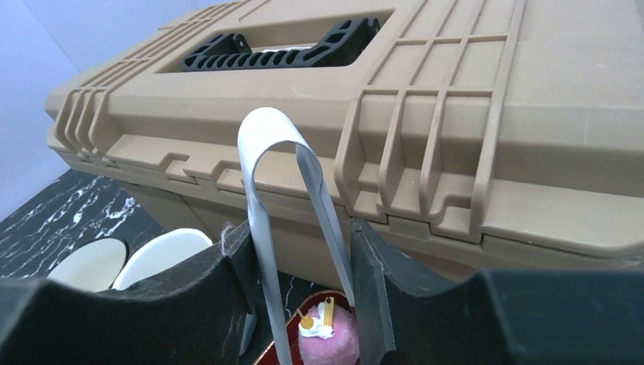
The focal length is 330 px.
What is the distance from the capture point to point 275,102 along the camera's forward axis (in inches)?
6.53

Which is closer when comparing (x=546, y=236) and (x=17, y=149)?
(x=546, y=236)

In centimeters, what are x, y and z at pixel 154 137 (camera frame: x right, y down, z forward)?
(-12.0, -3.5, 23.4)

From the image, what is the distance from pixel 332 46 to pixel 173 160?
12.7 cm

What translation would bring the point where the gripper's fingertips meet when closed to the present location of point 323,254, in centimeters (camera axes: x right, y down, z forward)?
(0.9, 3.5, 10.5)

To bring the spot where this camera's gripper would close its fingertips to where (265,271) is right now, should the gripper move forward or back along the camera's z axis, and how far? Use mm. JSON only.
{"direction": "back", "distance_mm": 28}

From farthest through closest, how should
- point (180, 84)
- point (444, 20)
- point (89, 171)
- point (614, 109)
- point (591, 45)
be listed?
1. point (89, 171)
2. point (180, 84)
3. point (444, 20)
4. point (591, 45)
5. point (614, 109)

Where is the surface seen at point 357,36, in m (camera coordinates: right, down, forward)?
(0.021, -0.092, 0.202)

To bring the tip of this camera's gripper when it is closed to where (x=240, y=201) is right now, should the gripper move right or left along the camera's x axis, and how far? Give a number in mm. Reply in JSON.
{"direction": "left", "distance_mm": 42}

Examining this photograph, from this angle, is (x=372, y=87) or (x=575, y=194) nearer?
(x=575, y=194)

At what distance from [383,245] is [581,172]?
7.2cm

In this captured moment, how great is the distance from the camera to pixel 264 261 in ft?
0.392

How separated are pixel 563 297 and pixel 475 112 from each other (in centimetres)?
10.1

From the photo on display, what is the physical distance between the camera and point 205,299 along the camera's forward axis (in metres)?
0.071

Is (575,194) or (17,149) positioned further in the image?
(17,149)

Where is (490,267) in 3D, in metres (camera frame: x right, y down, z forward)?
(0.070, 0.034, 0.137)

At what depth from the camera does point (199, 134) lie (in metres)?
0.206

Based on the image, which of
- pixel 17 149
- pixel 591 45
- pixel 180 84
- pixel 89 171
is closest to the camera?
pixel 591 45

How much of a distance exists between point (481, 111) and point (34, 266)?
60.6cm

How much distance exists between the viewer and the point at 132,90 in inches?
9.16

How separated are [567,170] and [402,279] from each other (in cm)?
8.0

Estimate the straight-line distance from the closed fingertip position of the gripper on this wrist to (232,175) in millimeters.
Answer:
67

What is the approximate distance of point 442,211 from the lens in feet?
0.432

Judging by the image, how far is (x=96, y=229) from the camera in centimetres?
49.7

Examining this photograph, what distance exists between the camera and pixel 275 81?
0.583 ft

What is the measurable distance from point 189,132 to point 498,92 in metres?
0.174

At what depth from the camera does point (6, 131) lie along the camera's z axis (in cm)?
61.7
